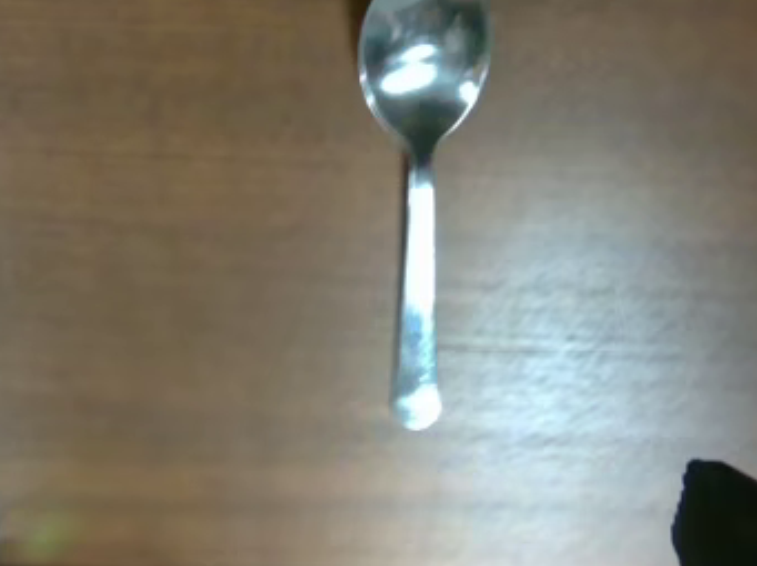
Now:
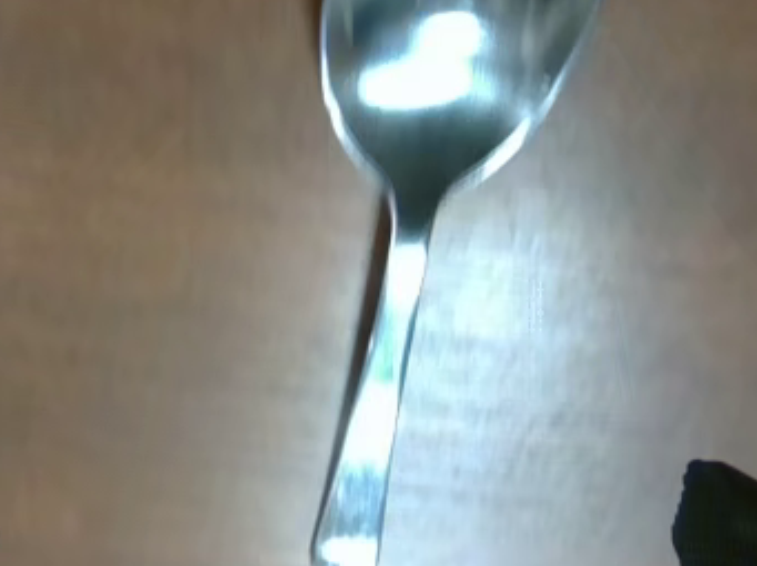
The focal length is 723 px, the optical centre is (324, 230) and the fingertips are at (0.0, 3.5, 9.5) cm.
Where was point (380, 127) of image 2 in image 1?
[397, 106]
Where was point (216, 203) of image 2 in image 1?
[316, 164]
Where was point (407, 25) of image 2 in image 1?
[398, 53]
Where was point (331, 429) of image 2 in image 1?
[394, 307]
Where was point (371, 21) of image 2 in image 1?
[383, 53]
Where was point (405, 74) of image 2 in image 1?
[403, 77]
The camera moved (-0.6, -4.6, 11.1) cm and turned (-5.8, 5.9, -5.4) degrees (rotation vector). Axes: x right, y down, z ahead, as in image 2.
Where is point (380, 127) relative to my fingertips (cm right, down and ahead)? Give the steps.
Match in image 1: (397, 106)
Lens distortion: small
Without the rotation = (397, 106) rotated by (5.8, -5.9, 5.4) degrees = (338, 34)
Shift in y = 34 - 127 = -93 px
Pixels from centre = 34 - 230 = -196 px
Depth = (focal length * move down - pixels from centre * move ahead) / shift = (723 * (-4.6) - (-196) * 11.1) / (-93) = (-3325.8 - (-2175.6)) / (-93) = -1150.2 / (-93) = 12.4 cm
Right of the camera = (x - centre x) * depth / focal length = (380 - 324) * 12.4 / 723 = 1.0 cm
Down from the camera = (y - centre y) * depth / focal length = (127 - 230) * 12.4 / 723 = -1.8 cm
From the fingertips = (right, down, depth) - fingertips = (1.0, -1.8, 12.4) - (0.0, 3.5, 9.5) = (1.0, -5.3, 2.9) cm
Would closing now pinch that exact spot? no
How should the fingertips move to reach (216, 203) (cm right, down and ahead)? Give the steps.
Match in image 1: (316, 164)
Lens distortion: small
Without the rotation = (316, 164) rotated by (5.8, -5.9, 5.4) degrees = (250, 85)
Shift in y = 85 - 203 = -118 px
Pixels from centre = 85 - 230 = -145 px
Depth = (focal length * move down - pixels from centre * move ahead) / shift = (723 * (-4.6) - (-145) * 11.1) / (-118) = (-3325.8 - (-1609.5)) / (-118) = -1716.3 / (-118) = 14.5 cm
Right of the camera = (x - centre x) * depth / focal length = (216 - 324) * 14.5 / 723 = -2.2 cm
Down from the camera = (y - centre y) * depth / focal length = (203 - 230) * 14.5 / 723 = -0.5 cm
From the fingertips = (right, down, depth) - fingertips = (-2.2, -0.5, 14.5) - (0.0, 3.5, 9.5) = (-2.2, -4.0, 5.0) cm
Would closing now pinch that exact spot? no
